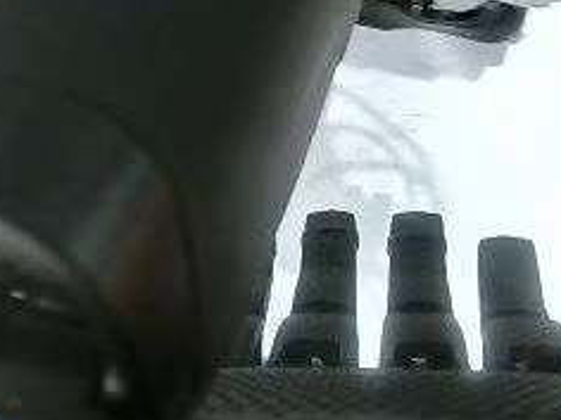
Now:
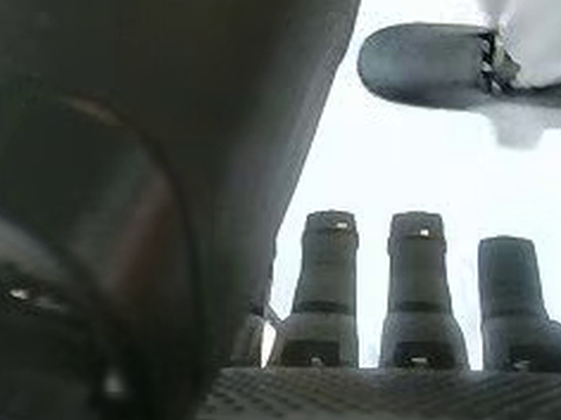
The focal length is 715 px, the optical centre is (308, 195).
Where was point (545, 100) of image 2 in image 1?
[466, 28]
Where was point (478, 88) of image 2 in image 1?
[400, 8]
